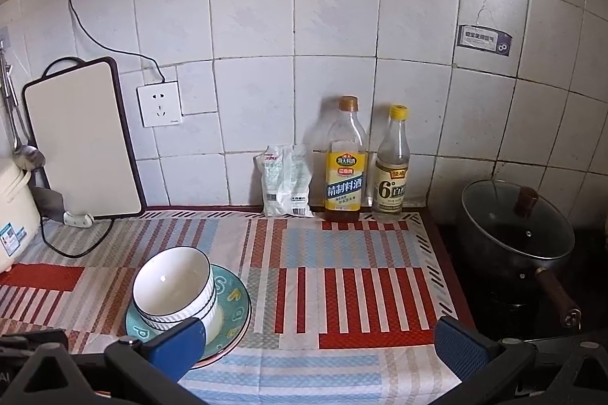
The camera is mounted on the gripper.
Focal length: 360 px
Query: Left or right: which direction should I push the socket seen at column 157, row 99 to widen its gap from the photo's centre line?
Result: left
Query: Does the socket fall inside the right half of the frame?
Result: no
